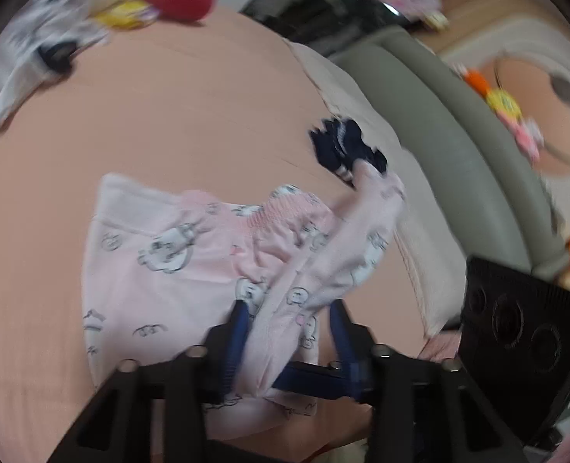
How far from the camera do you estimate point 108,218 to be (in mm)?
113

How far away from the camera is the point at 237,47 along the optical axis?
16.93 inches

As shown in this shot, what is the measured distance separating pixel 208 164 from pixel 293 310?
16.2 cm

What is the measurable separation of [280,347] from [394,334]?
0.280 meters

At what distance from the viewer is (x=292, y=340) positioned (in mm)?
107

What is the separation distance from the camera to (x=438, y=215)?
0.650 m

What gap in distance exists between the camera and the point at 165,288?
113 mm

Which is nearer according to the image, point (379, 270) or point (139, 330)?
point (139, 330)

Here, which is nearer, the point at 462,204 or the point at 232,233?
the point at 232,233

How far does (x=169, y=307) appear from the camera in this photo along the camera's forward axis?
0.359 feet

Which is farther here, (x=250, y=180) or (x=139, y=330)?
(x=250, y=180)

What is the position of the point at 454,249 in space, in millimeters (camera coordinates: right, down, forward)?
(511, 47, 589)

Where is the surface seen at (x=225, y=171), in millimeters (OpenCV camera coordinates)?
(-58, -59, 223)

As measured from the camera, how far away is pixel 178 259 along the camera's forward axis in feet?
0.407

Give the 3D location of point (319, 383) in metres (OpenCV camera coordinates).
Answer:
(0.016, 0.072, 0.096)

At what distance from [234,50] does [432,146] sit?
79.2 centimetres

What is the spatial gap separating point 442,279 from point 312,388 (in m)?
0.492

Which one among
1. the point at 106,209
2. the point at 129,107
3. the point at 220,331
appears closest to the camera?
the point at 220,331

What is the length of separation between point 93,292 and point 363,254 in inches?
5.61

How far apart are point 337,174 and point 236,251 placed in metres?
0.317

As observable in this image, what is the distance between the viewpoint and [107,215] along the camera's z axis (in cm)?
11.3

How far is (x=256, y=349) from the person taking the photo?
0.328 feet

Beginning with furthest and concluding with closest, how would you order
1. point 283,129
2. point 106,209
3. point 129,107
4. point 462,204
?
point 462,204 → point 283,129 → point 129,107 → point 106,209
